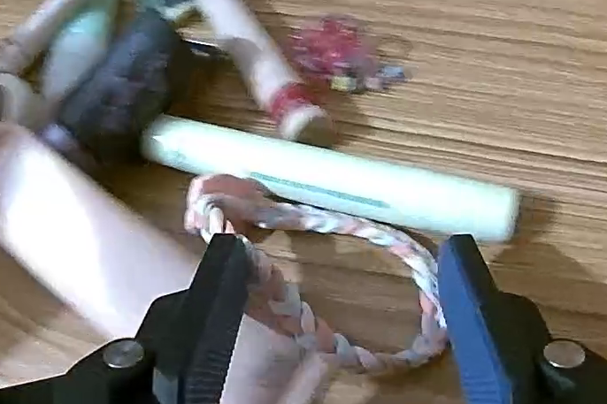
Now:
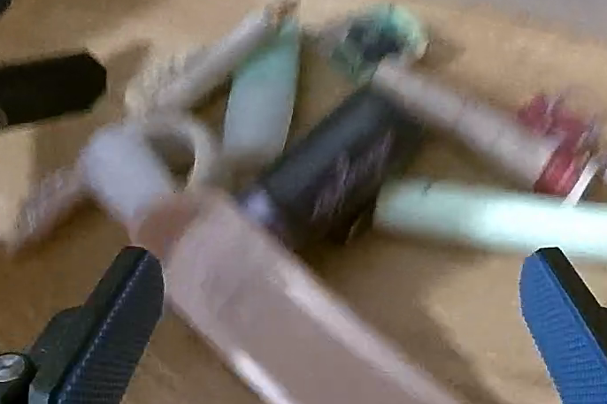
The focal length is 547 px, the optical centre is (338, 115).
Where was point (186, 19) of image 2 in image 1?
[26, 0]
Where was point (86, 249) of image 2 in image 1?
out of view
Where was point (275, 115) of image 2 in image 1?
[86, 62]
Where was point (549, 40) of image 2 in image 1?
out of view
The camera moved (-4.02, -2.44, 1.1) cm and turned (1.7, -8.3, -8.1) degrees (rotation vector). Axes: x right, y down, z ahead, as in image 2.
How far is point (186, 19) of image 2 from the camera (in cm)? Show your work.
In image 1: (26, 0)
Lens distortion: too large to triangulate
Estimated depth ~ 25.1 cm
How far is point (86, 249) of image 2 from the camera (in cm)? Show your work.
In image 1: out of view, so can't triangulate
Estimated depth ~ 17.3 cm
